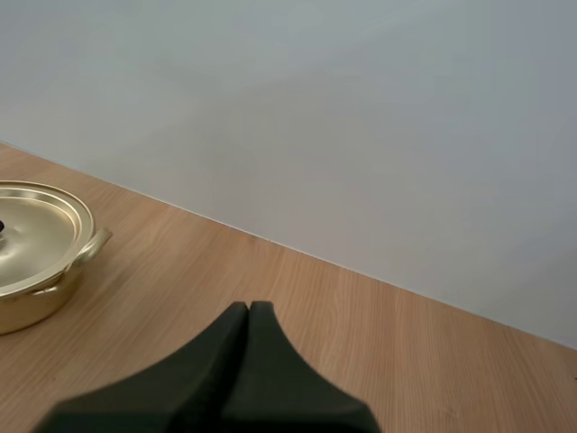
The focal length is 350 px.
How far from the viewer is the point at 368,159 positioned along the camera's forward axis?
0.411 meters

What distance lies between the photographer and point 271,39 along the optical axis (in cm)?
36.7

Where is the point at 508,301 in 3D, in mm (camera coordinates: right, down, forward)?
(295, 111, 469)

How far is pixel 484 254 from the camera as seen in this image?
0.441m

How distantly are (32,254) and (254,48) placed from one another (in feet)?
0.981

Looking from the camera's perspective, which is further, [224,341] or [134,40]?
[134,40]

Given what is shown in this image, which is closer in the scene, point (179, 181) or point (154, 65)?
point (154, 65)

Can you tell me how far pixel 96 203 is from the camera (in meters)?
0.486

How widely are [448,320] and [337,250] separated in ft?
0.577

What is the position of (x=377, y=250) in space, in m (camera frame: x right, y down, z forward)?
(0.118, 0.041, 0.475)

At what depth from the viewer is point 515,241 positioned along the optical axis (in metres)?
0.422

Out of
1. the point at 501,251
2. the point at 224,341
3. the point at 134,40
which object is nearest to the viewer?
the point at 224,341

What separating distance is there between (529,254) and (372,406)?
269 mm

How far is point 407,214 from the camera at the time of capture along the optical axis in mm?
437

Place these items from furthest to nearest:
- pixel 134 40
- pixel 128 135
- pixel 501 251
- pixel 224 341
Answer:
pixel 128 135
pixel 501 251
pixel 134 40
pixel 224 341

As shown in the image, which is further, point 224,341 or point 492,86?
point 492,86

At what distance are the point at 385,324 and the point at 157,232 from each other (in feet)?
1.053

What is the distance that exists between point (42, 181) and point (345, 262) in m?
0.446

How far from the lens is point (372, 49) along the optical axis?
0.350 meters

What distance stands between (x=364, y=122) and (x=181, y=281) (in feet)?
0.918

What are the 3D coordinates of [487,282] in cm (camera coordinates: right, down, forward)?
(26.2, 8.4, 46.2)

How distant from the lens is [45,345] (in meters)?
0.315

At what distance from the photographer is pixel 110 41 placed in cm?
41.0
